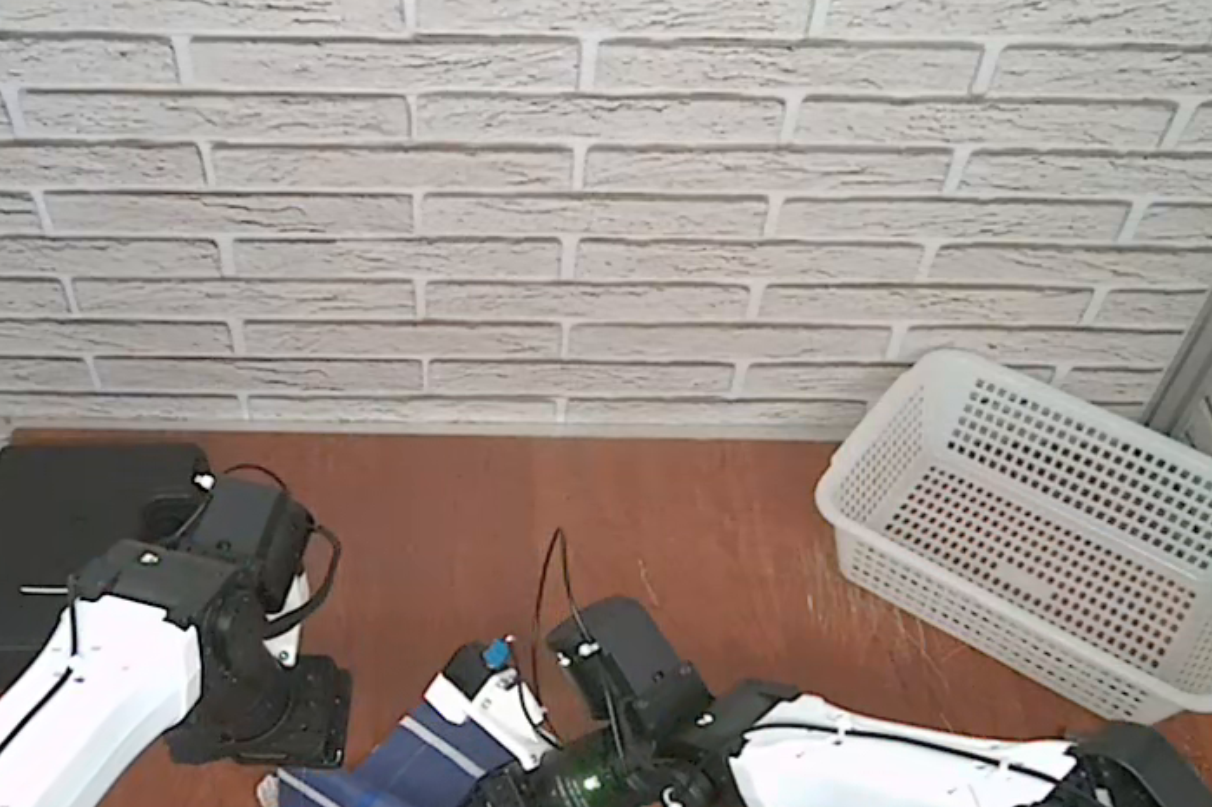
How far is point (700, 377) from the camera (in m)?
1.22
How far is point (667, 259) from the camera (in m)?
1.12
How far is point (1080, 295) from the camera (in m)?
1.15
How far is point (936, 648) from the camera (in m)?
1.07
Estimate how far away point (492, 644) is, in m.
0.82
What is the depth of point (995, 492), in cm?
118.2
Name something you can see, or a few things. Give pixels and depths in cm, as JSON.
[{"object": "white perforated plastic basket", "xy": [1122, 571], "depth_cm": 112.0}]
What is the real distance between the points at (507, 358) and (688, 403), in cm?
18.9
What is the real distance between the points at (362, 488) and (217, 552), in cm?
50.6
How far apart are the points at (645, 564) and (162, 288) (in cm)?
50.5
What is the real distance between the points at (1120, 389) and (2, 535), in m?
1.06
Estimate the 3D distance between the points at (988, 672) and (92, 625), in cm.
76.4
